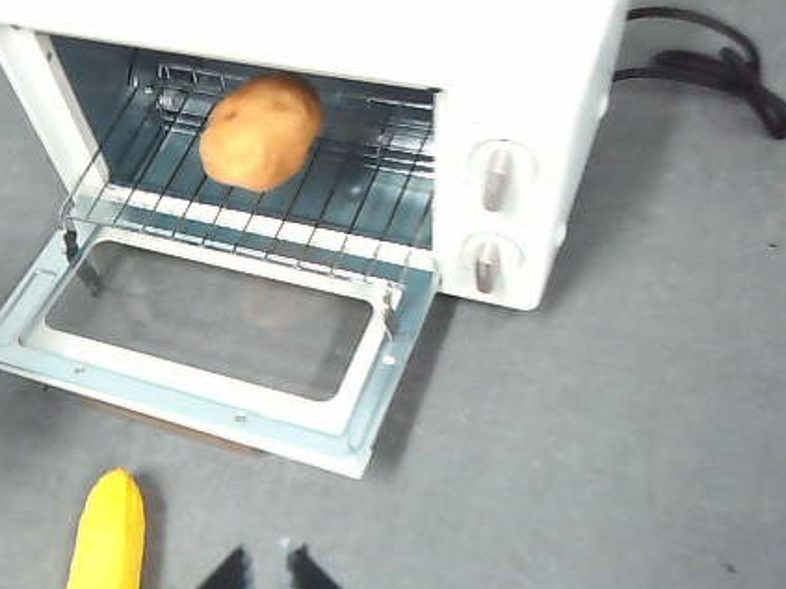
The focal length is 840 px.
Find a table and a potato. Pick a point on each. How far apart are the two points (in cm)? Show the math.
Table: at (630, 498), depth ≈ 51.8 cm
Potato: at (261, 132), depth ≈ 51.8 cm
Difference in the image plane ≈ 32.1 cm
Depth difference = 51.8 − 51.8 = 0.0 cm
Straight-line distance = √(difference in the image plane² + depth difference²) = √(32.1² + 0.0²) = 32.1 cm
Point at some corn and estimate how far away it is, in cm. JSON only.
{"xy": [101, 578], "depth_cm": 49.9}
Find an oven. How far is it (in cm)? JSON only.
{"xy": [409, 17], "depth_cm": 45.2}
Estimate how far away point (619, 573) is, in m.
0.497
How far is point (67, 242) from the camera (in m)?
0.619
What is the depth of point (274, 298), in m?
0.634
